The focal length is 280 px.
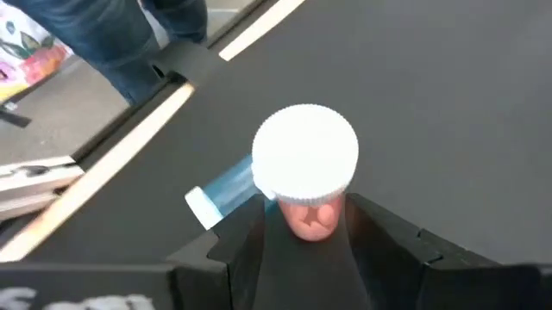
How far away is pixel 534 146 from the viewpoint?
4.80 inches

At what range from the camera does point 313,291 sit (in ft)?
0.35

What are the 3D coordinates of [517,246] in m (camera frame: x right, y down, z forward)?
(0.090, 0.034, 0.104)

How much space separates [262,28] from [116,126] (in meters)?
0.11

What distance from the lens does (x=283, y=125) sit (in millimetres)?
67

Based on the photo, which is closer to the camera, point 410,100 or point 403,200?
point 403,200

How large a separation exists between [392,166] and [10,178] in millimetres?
186

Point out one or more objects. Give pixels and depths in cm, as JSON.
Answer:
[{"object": "pink bottle", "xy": [308, 176], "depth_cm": 6.4}]

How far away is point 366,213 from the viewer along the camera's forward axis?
84mm

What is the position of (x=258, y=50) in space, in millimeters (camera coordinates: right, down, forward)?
(-12, -68, 178)

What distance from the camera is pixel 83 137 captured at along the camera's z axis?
4.302ft

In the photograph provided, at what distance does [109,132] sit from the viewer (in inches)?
6.43

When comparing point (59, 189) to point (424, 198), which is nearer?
point (424, 198)

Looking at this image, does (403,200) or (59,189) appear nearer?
(403,200)

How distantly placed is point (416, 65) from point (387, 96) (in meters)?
0.03

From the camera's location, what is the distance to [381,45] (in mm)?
165

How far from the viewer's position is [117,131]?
0.16m
